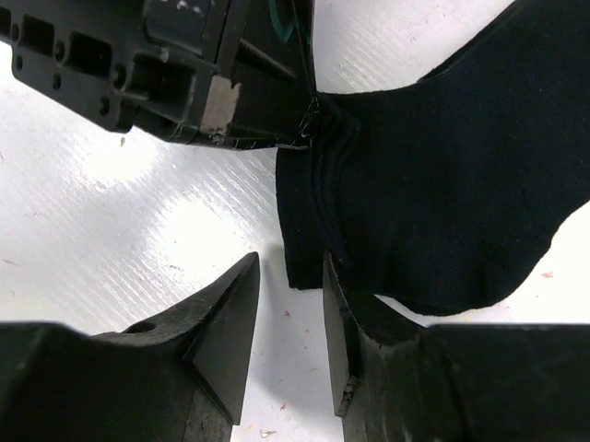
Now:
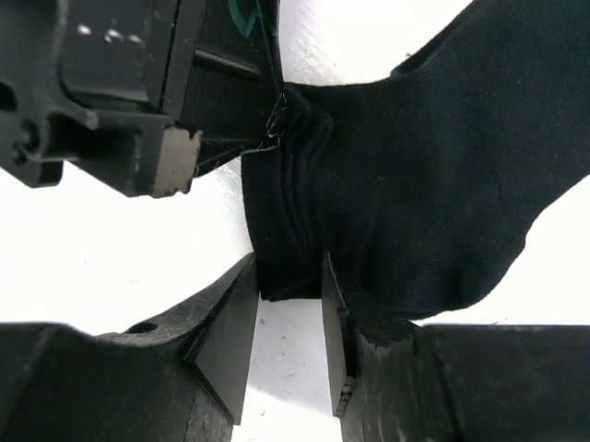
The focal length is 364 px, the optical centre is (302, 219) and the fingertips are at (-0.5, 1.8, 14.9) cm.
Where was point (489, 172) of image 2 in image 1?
[512, 174]
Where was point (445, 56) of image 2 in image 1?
[467, 65]
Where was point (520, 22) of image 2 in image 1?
[540, 35]
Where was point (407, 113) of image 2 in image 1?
[429, 115]
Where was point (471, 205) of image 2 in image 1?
[494, 205]
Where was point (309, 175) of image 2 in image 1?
[337, 173]
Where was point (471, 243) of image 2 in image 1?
[494, 241]
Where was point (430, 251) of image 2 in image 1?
[453, 248]
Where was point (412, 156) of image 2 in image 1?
[435, 155]
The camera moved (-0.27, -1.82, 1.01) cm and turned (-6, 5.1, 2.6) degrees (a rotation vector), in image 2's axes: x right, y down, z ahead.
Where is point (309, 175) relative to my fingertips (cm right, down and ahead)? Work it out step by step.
Match in image 1: (337, 173)
Lens distortion: small
Without the rotation = (337, 173) rotated by (6, -5.1, -2.6) degrees = (302, 133)
Parallax in y = 133 - 175 = -42 px
Pixels from centre = 133 - 219 = -86 px
Depth = (focal length * move down - pixels from centre * move ahead) / parallax = (364 * (-1.82) - (-86) * 1.01) / (-42) = (-662.48 - (-86.86)) / (-42) = -575.62 / (-42) = 13.7 cm
Right of the camera = (x - centre x) * depth / focal length = (309 - 302) * 13.7 / 364 = 0.3 cm
Down from the camera = (y - centre y) * depth / focal length = (175 - 219) * 13.7 / 364 = -1.7 cm
Offset = (right, down, depth) - fingertips = (0.3, -1.7, 13.7) - (-0.5, 1.8, 14.9) = (0.8, -3.5, -1.2) cm
Between the fingers? no
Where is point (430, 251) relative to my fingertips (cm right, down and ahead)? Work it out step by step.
Match in image 1: (453, 248)
Lens distortion: small
Without the rotation = (453, 248) rotated by (6, -5.1, -2.6) degrees = (416, 204)
Parallax in y = 204 - 251 = -47 px
Pixels from centre = 204 - 219 = -15 px
Depth = (focal length * move down - pixels from centre * move ahead) / parallax = (364 * (-1.82) - (-15) * 1.01) / (-47) = (-662.48 - (-15.15)) / (-47) = -647.33 / (-47) = 13.8 cm
Right of the camera = (x - centre x) * depth / focal length = (430 - 302) * 13.8 / 364 = 4.9 cm
Down from the camera = (y - centre y) * depth / focal length = (251 - 219) * 13.8 / 364 = 1.2 cm
Offset = (right, down, depth) - fingertips = (4.9, 1.2, 13.8) - (-0.5, 1.8, 14.9) = (5.4, -0.6, -1.1) cm
Between the fingers? no
